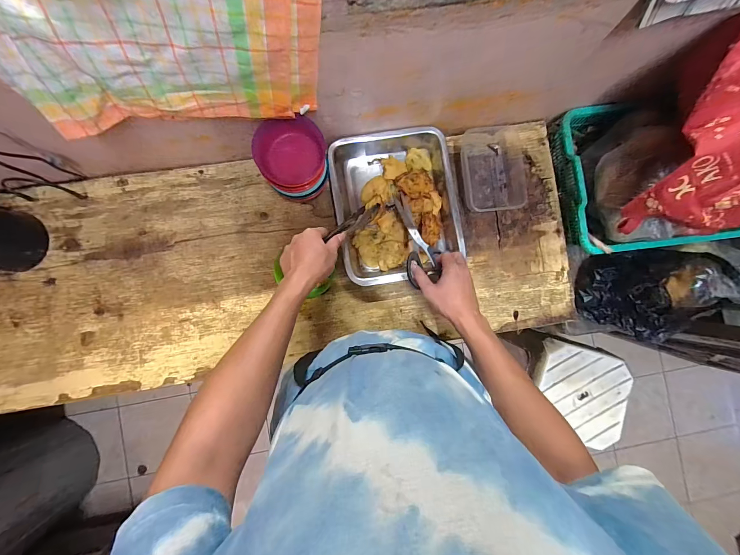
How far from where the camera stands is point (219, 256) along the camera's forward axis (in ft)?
2.18

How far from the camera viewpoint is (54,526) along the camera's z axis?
1122 mm

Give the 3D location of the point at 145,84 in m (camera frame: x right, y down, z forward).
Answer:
(-0.275, -0.237, 0.396)

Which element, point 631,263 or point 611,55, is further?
point 631,263

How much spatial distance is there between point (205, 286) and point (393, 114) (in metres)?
0.51

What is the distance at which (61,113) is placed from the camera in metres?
0.40

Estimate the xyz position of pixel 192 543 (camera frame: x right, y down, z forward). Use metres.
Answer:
(-0.132, 0.199, 0.241)

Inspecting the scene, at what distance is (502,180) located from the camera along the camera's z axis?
0.69 m

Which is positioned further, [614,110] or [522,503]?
[614,110]

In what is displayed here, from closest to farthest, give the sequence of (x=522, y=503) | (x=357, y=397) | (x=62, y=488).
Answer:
(x=522, y=503), (x=357, y=397), (x=62, y=488)

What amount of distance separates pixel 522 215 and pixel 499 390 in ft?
1.33

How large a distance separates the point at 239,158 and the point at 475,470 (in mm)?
689

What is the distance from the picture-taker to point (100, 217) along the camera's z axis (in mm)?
659

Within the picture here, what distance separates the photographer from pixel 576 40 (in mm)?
471

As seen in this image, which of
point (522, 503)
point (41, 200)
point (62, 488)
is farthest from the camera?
point (62, 488)

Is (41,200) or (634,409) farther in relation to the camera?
(634,409)

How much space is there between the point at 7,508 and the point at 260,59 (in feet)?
4.83

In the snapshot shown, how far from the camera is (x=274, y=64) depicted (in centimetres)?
40.3

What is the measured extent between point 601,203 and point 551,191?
96mm

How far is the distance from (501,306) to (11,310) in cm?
99.6

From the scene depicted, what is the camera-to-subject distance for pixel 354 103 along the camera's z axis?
552mm

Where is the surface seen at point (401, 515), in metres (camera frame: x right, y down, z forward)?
(0.019, 0.145, 0.195)

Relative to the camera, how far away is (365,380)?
0.35 meters
